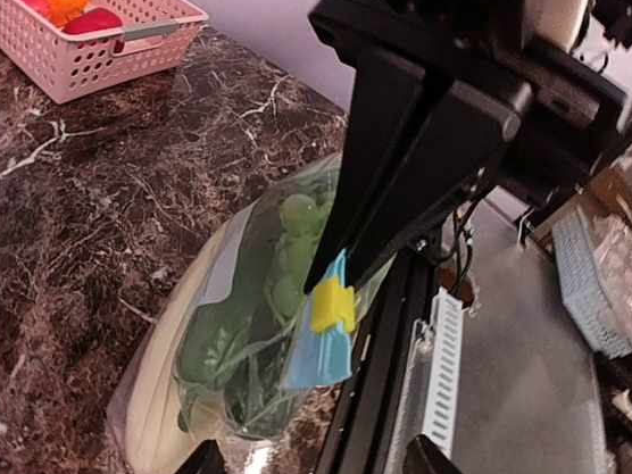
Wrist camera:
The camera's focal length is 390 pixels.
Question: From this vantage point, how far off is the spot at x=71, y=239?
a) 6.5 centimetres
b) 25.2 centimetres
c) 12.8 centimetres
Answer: b

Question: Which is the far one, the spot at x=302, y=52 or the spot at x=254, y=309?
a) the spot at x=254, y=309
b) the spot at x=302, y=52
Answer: b

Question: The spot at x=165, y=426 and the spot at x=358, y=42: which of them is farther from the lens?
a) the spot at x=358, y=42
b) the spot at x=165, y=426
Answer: b

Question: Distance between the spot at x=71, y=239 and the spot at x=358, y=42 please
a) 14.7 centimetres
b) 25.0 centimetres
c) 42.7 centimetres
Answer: b

